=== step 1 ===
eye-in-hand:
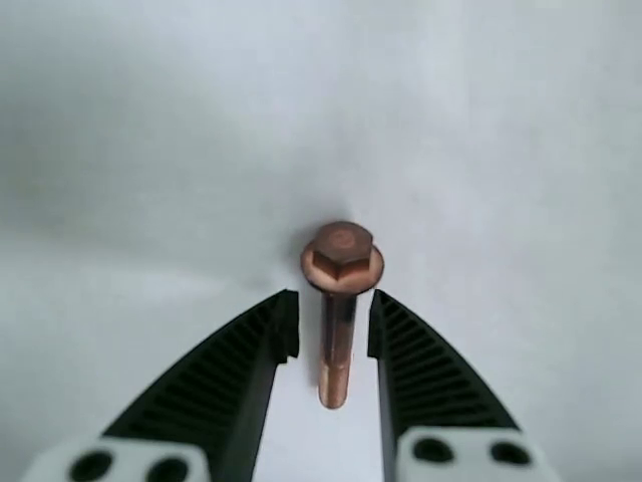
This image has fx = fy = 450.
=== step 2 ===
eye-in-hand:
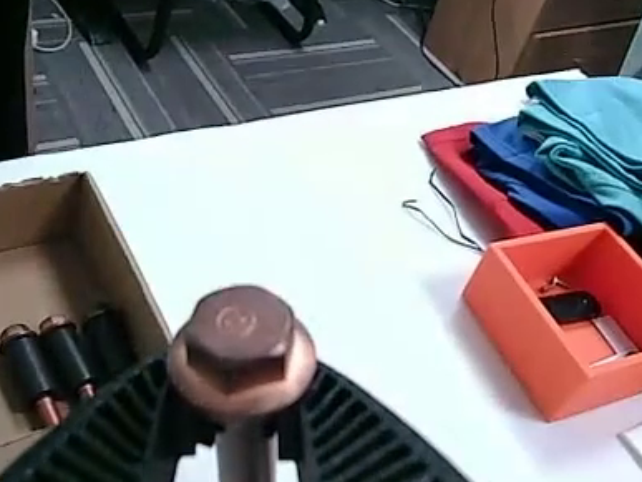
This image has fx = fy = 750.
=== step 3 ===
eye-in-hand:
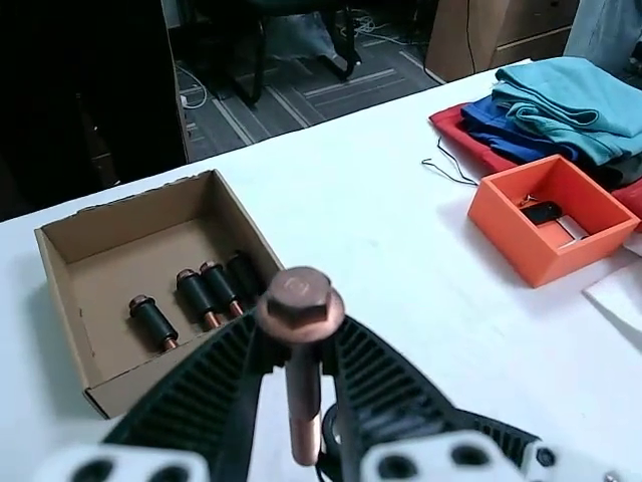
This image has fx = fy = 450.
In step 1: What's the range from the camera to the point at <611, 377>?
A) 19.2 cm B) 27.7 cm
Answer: A)
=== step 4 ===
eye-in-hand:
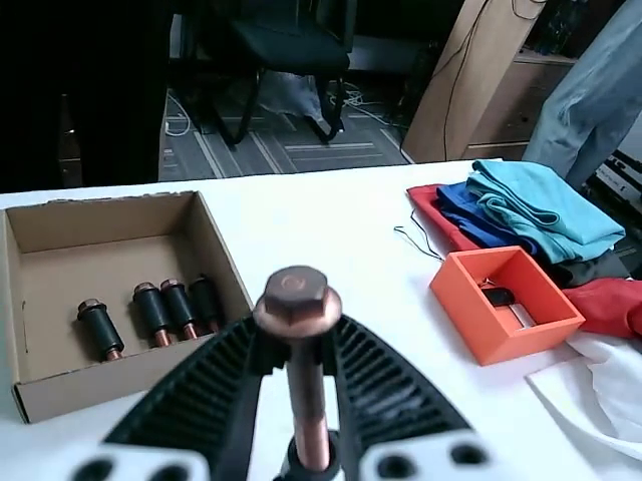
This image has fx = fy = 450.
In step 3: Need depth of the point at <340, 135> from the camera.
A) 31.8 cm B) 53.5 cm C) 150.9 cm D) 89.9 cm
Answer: B)
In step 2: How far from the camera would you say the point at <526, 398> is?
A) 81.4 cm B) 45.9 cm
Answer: B)
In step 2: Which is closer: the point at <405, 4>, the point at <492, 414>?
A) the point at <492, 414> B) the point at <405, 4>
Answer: A)
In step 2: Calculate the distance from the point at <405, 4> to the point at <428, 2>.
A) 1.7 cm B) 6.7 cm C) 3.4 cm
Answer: B)
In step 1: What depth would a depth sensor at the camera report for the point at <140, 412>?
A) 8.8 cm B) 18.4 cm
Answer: A)
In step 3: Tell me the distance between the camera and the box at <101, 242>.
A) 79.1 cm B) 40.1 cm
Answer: B)
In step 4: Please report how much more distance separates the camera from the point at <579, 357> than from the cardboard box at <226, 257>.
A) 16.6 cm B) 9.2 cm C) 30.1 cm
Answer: B)
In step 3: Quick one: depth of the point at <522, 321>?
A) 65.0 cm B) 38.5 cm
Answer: B)
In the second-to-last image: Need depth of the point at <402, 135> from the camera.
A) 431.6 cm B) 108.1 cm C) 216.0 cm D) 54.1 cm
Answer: D)
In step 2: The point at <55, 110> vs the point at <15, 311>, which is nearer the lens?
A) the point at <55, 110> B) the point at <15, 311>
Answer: B)
